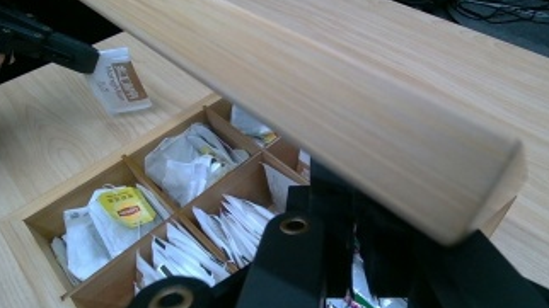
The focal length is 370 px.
farthest of the packet at pixel column 115, row 82 and the yellow label at pixel column 123, row 201:
the packet
the yellow label at pixel column 123, row 201 width across:
0.022 metres
